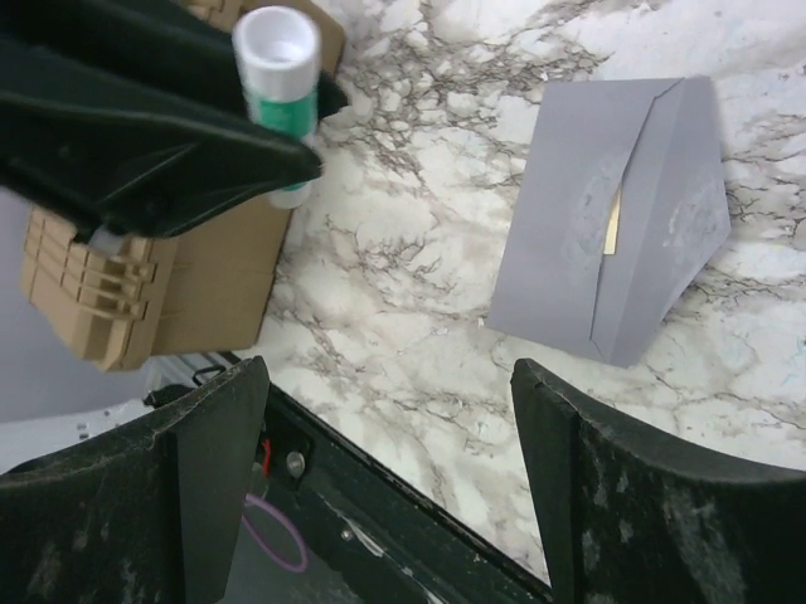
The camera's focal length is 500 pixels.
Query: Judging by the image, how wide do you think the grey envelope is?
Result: 16.5 centimeters
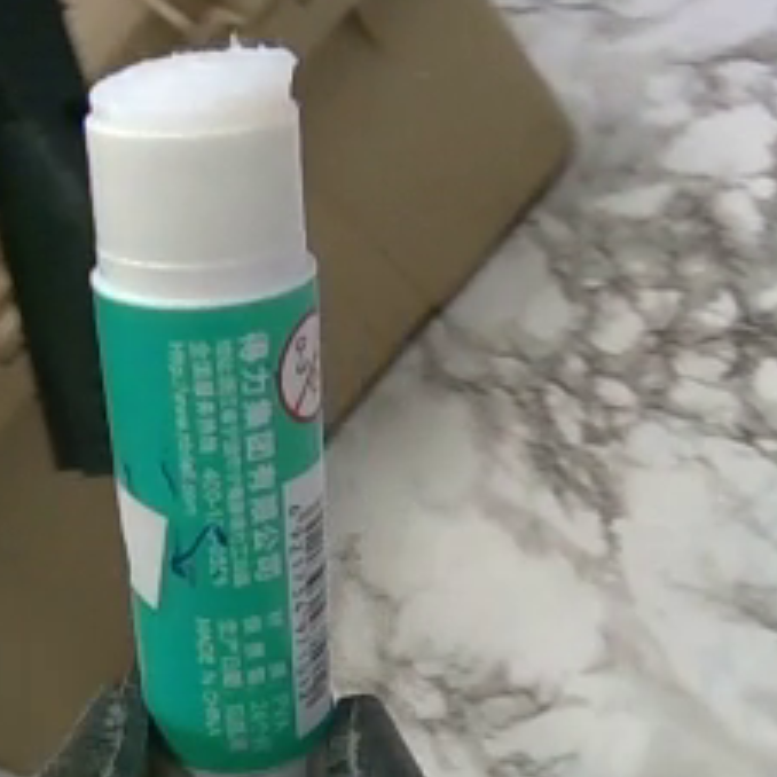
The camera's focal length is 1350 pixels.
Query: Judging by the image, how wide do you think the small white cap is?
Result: 1.7 centimeters
